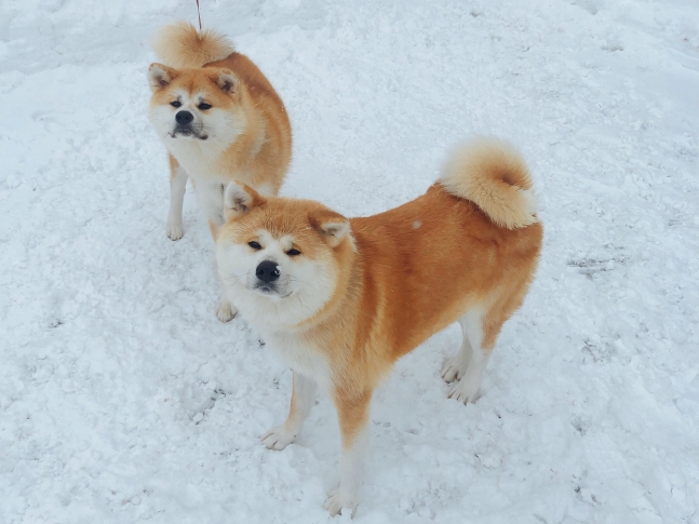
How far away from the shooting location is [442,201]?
2940 millimetres

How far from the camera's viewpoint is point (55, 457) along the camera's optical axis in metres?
3.00

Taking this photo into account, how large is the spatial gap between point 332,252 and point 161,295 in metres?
2.13

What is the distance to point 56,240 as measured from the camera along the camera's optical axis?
13.8 ft

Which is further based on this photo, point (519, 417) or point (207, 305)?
point (207, 305)

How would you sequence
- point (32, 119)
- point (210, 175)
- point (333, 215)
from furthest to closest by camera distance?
point (32, 119) → point (210, 175) → point (333, 215)

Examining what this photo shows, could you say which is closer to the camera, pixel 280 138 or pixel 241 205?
pixel 241 205

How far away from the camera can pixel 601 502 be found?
9.42ft

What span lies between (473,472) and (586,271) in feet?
6.77

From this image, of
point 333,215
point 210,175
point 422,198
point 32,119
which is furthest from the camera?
point 32,119

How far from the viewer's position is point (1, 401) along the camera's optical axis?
3.23m

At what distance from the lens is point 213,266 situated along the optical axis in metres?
4.26

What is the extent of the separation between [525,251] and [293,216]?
4.74 feet

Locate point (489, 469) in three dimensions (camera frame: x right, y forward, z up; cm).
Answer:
(86, 306, -127)

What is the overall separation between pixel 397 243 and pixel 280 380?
4.69 ft

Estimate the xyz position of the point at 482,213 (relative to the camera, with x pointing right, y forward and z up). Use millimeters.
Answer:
(775, 2917, 283)

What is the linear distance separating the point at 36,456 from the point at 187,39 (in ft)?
11.1

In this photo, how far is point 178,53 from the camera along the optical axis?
435 centimetres

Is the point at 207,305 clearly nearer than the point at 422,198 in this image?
No

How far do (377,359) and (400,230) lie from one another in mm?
718

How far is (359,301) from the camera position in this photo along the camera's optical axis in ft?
8.34

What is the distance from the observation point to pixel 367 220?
9.43 ft

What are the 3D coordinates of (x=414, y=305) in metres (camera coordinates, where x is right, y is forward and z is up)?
(0.35, 2.74, -0.24)
